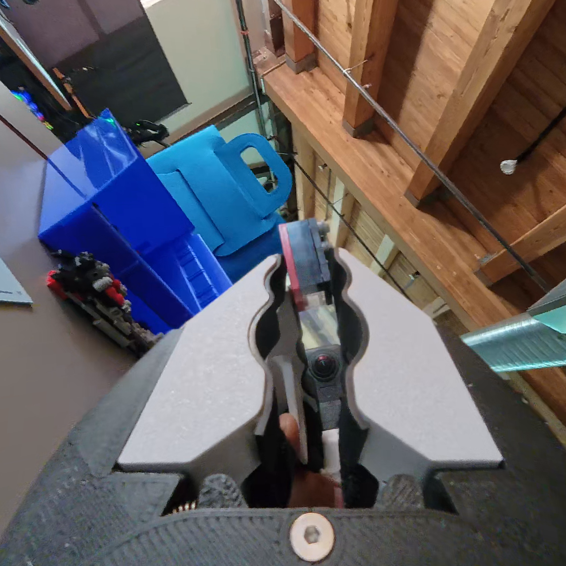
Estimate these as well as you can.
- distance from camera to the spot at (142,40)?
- About 3983 mm.
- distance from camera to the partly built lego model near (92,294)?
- About 280 mm.
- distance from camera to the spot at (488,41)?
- About 2284 mm.
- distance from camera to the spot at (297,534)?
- About 50 mm.
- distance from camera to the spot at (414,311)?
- About 98 mm.
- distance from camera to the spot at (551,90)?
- About 2377 mm.
